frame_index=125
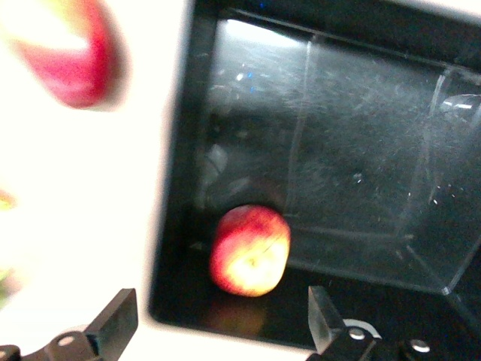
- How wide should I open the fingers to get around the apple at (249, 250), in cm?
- 6.2 cm
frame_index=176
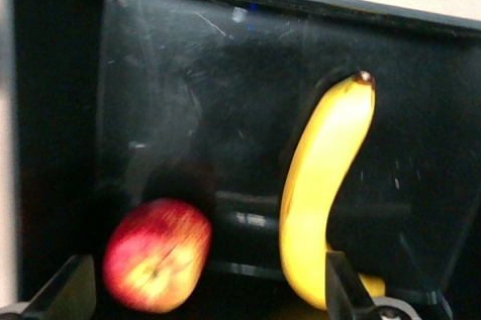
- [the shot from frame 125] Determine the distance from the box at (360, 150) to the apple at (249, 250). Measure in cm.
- 13.6 cm
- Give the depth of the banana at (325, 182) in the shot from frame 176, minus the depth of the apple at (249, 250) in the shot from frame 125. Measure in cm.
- 4.3 cm
